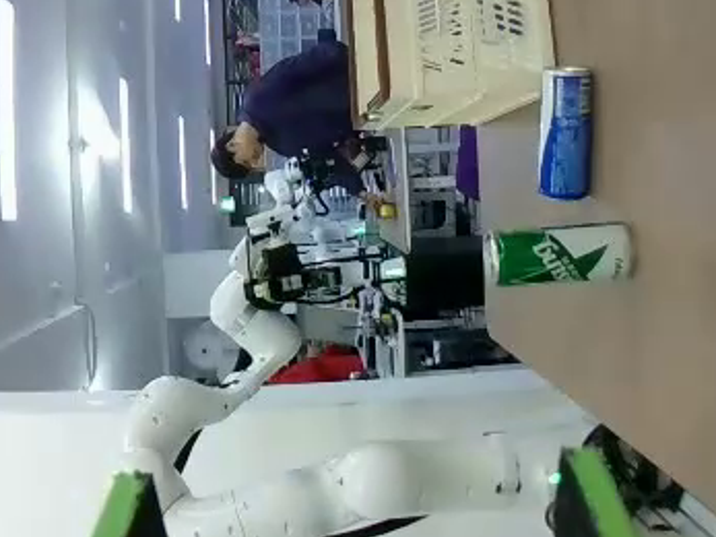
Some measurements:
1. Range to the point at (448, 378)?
~223.5 cm
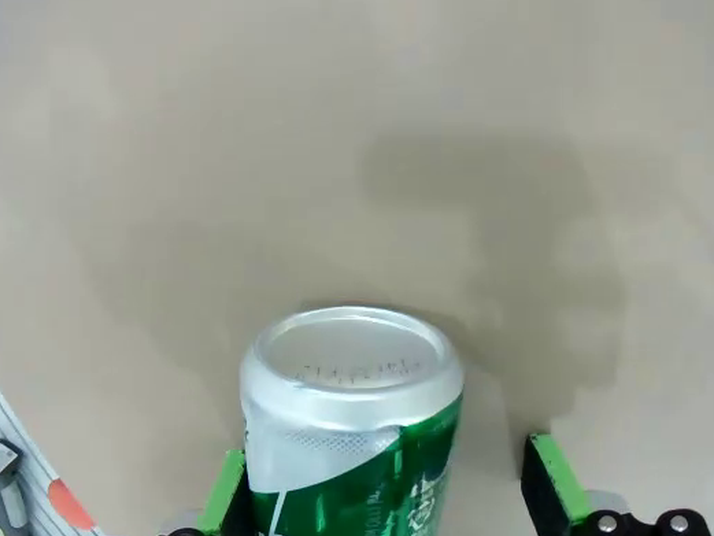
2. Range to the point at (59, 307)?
~16.0 cm
